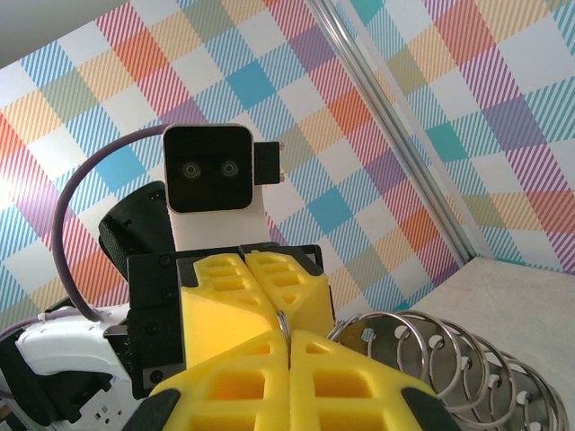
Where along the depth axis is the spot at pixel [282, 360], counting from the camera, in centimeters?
The depth is 7.4cm.
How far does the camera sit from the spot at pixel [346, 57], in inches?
Its depth is about 33.3in.
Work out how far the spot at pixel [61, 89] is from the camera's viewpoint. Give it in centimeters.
The spot at pixel [61, 89] sits about 74.1cm away.
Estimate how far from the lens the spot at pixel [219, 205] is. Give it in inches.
Roughly 6.9in from the viewpoint.
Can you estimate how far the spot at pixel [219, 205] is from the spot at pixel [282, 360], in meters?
I'd say 0.112m.
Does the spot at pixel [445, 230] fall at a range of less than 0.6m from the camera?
no
